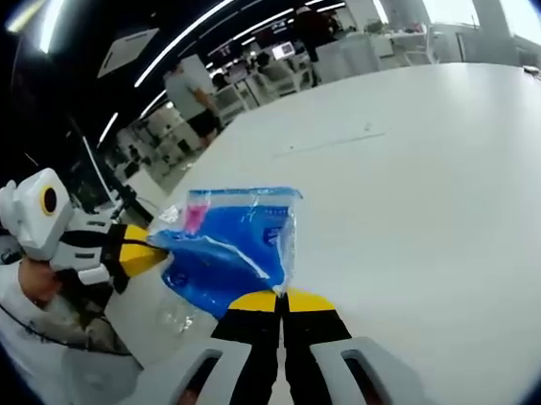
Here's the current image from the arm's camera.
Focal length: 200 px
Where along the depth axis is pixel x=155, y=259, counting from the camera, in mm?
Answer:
163 mm
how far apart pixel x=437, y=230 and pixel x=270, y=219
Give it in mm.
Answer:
223 mm
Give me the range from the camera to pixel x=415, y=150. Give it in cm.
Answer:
30.0 cm
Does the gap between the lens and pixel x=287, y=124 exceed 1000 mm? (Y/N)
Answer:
N
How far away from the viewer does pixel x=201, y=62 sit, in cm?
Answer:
423.1 cm
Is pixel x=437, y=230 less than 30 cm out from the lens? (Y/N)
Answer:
Y
